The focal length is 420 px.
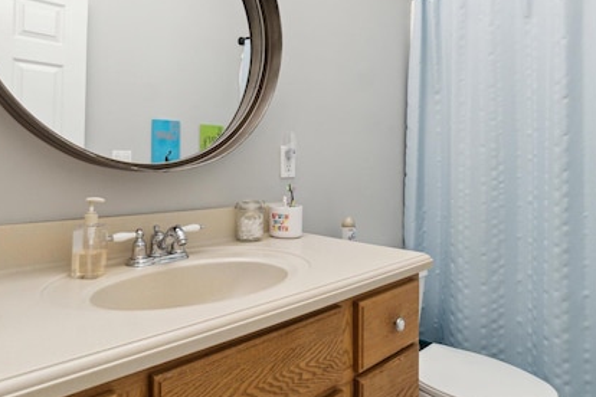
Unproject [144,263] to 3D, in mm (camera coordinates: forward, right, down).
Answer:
(974, -344, 143)

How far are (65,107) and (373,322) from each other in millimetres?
819

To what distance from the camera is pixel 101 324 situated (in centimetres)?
62

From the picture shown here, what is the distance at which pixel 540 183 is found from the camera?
1.53 meters

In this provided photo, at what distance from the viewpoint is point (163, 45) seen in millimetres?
1090

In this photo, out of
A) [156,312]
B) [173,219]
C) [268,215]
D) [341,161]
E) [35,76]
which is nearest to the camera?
[156,312]

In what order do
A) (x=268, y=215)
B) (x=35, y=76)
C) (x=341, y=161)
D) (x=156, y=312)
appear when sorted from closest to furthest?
(x=156, y=312)
(x=35, y=76)
(x=268, y=215)
(x=341, y=161)

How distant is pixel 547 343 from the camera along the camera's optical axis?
61.1 inches

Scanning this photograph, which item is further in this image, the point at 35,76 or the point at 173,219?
the point at 173,219

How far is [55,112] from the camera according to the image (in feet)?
3.02

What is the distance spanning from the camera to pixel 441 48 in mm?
1755

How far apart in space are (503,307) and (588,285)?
0.31m

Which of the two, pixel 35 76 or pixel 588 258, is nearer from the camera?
pixel 35 76

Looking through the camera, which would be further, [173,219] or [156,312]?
[173,219]

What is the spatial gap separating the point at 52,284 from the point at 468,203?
146 centimetres

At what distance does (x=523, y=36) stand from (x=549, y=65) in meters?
0.15

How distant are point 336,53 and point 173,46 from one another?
0.62m

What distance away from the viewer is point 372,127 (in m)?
1.68

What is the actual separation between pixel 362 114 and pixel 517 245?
2.52 ft

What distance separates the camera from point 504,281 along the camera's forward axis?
1.65 metres

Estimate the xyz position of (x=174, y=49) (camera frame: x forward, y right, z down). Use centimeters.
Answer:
(111, -33, -40)

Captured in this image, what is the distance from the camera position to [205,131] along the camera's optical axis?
46.1 inches

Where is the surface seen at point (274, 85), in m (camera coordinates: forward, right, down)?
(1.26, -0.07, -0.35)
